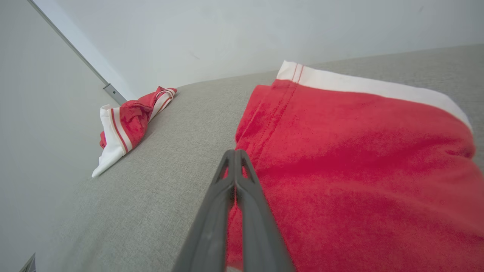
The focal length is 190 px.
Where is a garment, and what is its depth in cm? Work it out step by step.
Position in the image: (125, 120)
Edges: (101, 107), (141, 138)
Size in pixels = sqrt((141 - 101)^2 + (138 - 107)^2) = 51 px
Physical size ≈ 8.0 cm
Depth = focal length * physical size / size in pixels = 190 * 8.0 / 51 = 29.8 cm
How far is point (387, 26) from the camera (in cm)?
33.1
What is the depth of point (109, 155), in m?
0.323
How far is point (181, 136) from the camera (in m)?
0.281
